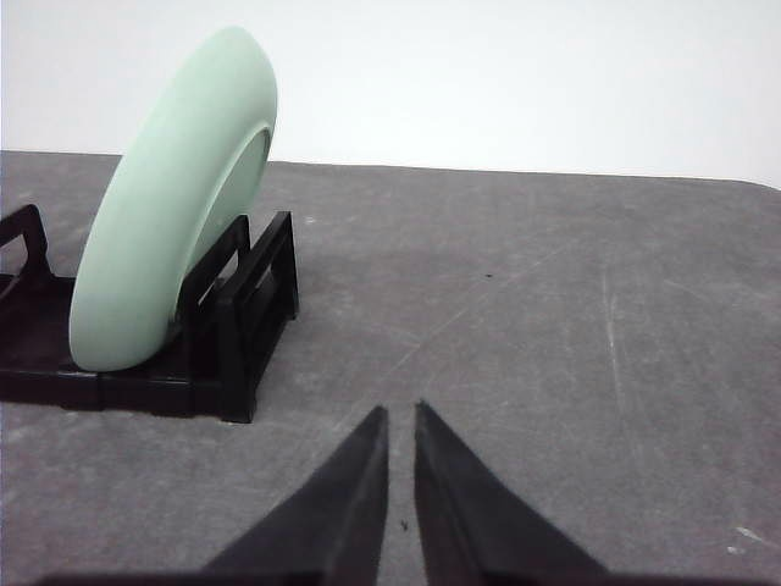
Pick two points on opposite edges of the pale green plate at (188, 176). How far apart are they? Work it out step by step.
Physical span ≈ 17.3 cm
Edges: (75, 361), (264, 54)
Span in pixels = √((264 - 75)² + (361 - 54)²) = 361 px
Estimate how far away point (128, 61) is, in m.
0.66
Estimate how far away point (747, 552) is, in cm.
24.1
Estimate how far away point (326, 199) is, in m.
0.60
